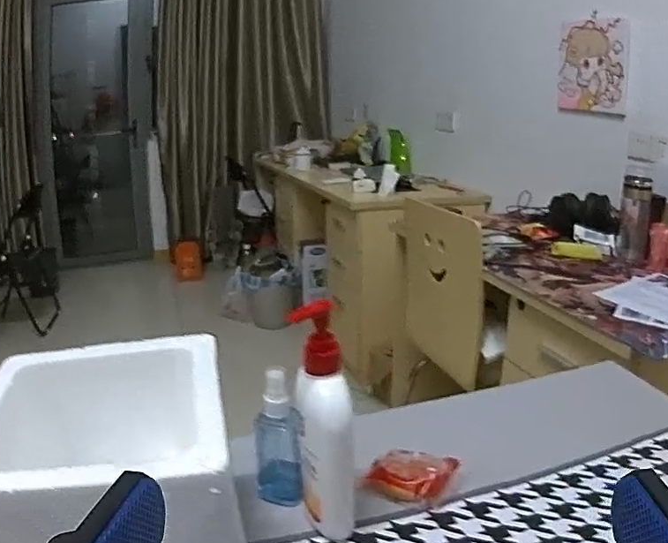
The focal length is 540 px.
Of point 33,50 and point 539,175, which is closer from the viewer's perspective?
point 539,175

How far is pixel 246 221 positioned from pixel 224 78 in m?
1.098

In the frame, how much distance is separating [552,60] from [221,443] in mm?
1719

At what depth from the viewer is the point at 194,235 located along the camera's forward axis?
3.658 metres

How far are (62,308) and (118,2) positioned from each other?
6.918 ft

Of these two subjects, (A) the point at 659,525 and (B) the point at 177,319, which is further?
(B) the point at 177,319

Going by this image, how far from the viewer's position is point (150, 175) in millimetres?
3635

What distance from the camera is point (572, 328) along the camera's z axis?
901 mm

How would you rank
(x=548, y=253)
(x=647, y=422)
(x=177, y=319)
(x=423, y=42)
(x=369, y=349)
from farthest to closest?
(x=177, y=319) > (x=423, y=42) > (x=369, y=349) > (x=548, y=253) > (x=647, y=422)

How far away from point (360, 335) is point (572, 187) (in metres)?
0.936

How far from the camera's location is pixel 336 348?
382mm

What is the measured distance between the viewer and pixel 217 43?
340.7cm

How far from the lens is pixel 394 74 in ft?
8.943

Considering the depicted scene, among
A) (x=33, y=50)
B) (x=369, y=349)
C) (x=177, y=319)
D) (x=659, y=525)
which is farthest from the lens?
(x=33, y=50)

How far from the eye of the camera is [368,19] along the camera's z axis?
295.2 centimetres

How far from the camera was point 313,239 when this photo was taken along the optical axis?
8.895ft

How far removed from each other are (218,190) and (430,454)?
9.885ft

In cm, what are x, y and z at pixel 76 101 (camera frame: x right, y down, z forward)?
(-180.8, -120.4, 336.8)

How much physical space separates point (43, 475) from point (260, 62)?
3.668m

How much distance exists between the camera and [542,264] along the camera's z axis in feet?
3.735

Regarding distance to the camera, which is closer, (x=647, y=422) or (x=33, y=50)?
(x=647, y=422)

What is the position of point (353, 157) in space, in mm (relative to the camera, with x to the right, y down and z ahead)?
(99, -616, 2902)

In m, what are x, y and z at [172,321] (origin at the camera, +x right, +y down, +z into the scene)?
(-0.844, 0.251, 2.743)
